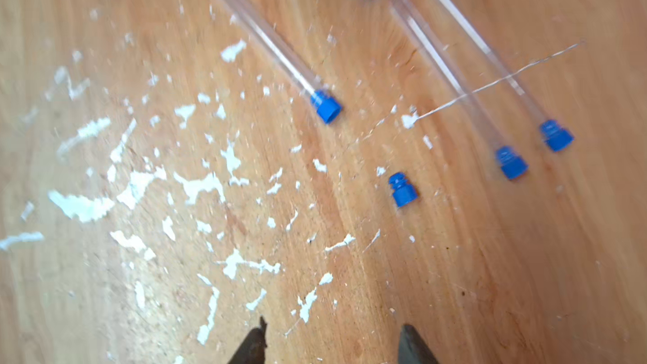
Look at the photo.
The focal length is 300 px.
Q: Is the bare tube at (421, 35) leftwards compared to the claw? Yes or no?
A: no
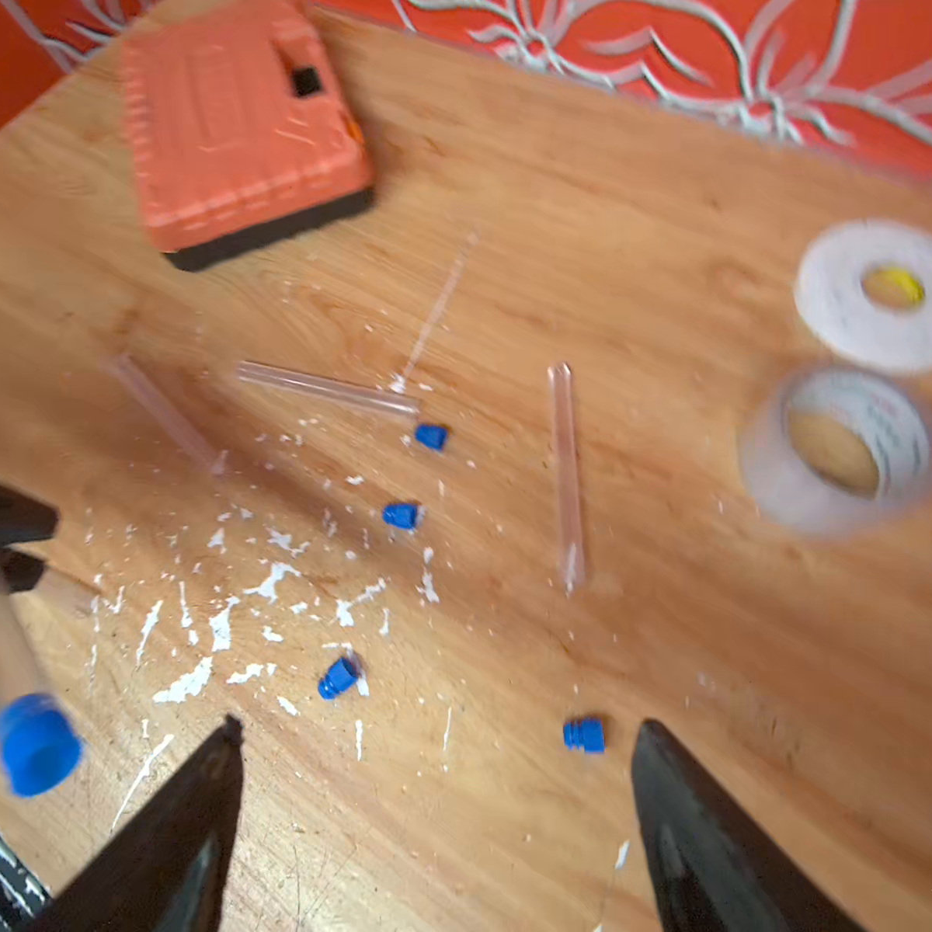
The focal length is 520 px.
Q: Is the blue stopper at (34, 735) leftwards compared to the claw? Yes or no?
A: yes
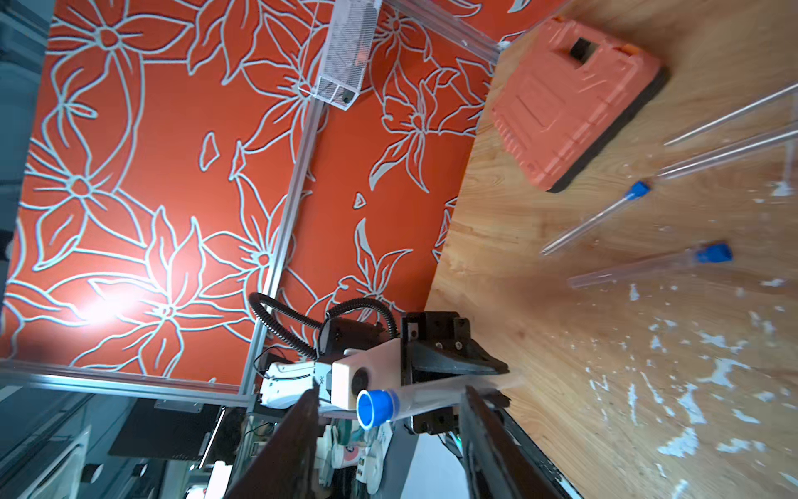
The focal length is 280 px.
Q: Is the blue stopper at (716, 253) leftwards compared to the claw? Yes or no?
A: no
